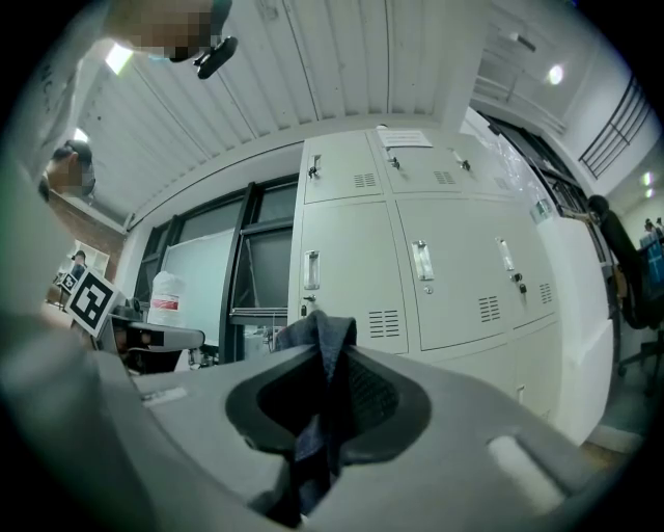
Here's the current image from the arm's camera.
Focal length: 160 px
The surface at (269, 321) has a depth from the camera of 1105 millimeters.
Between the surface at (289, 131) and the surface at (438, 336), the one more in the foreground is the surface at (438, 336).
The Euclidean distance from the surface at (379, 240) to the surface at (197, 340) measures 435 millimeters.
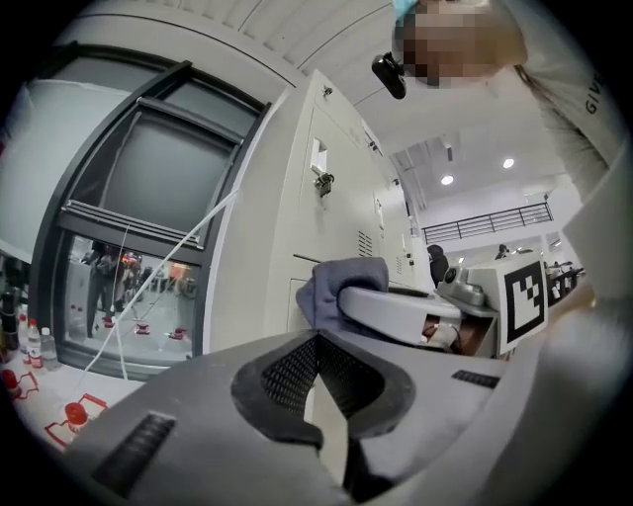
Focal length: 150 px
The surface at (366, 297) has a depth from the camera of 117 millimeters.
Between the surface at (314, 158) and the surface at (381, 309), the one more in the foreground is the surface at (381, 309).
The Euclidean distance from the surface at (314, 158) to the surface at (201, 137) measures 1113 millimeters.
